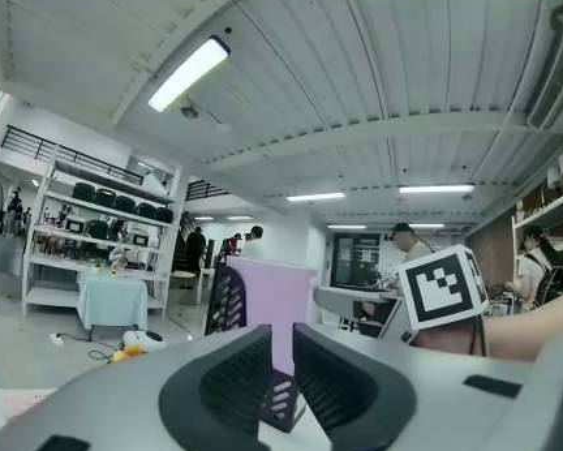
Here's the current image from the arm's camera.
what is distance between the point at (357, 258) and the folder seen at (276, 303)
5.84 metres

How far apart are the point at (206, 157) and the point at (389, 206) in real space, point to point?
4.41 metres

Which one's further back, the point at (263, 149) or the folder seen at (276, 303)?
the point at (263, 149)

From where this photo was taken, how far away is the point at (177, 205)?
3.19 metres

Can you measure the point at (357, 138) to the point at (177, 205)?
2.99 metres

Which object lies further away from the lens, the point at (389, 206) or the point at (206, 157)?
the point at (389, 206)

